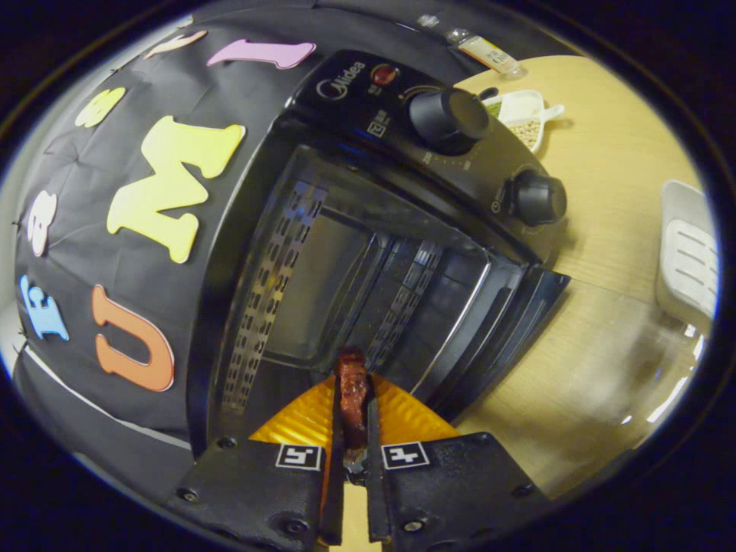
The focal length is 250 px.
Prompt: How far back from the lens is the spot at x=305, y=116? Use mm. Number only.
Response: 66

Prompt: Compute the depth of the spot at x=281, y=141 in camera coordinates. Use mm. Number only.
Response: 72

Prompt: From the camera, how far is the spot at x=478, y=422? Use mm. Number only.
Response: 141

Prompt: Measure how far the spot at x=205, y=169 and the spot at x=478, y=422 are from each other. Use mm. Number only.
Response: 633

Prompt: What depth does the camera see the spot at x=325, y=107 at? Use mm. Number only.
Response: 65

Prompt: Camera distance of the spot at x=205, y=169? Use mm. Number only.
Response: 391

